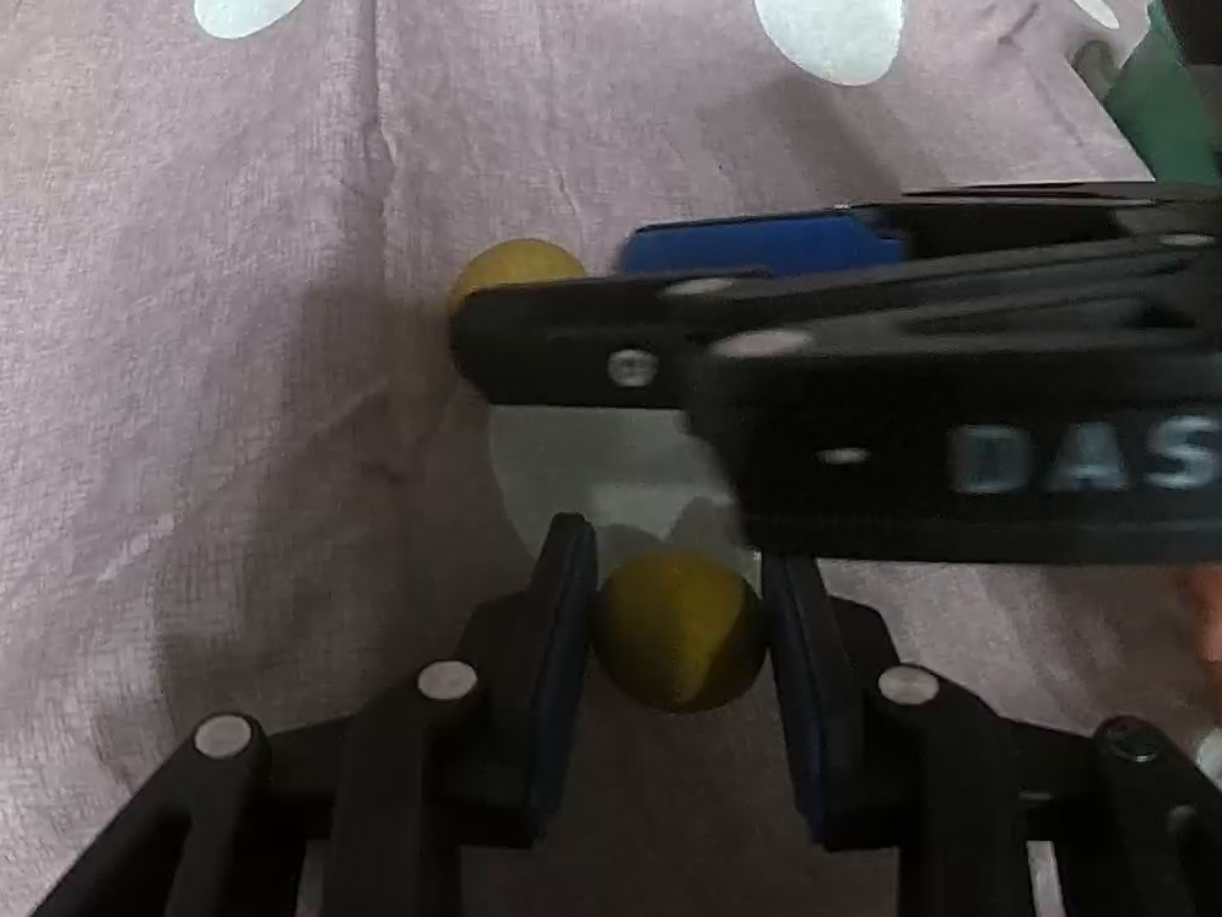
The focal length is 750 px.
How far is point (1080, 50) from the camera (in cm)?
32.4
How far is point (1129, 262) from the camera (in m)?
0.073
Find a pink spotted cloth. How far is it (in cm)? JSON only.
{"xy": [122, 117], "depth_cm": 14.6}
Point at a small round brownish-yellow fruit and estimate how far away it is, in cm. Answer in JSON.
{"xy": [681, 632], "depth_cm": 10.3}
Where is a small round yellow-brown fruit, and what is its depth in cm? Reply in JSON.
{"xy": [517, 262], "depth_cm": 14.2}
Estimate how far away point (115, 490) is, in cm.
9.7
